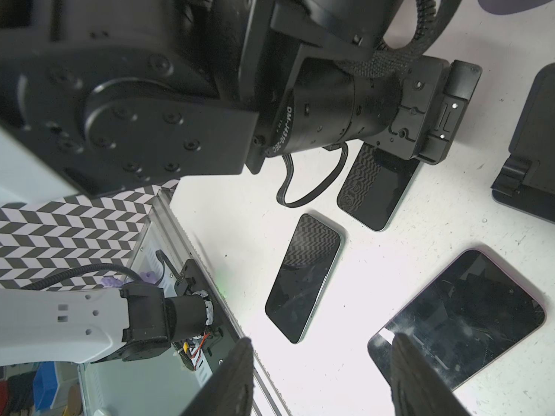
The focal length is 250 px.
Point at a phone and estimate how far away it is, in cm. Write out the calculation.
Pixel: (314, 246)
Opposite edges: (280, 330), (323, 223)
Apparent span = sqrt((323 - 280)**2 + (330 - 223)**2) = 115 px
Physical span ~ 14.6 cm
Depth = focal length * physical span / apparent span = 250 * 14.6 / 115 = 31.7 cm
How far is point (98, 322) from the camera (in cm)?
26.0
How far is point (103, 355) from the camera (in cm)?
27.5
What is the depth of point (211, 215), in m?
0.453
